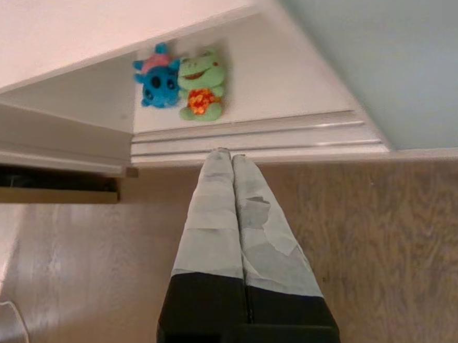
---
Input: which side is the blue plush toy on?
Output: left
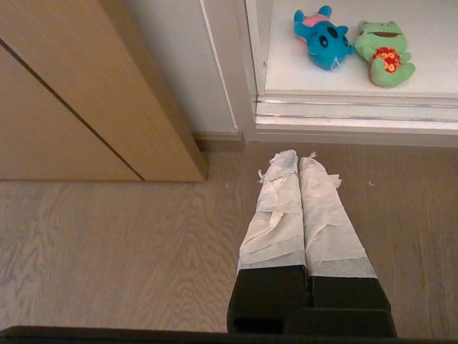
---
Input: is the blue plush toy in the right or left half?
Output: right
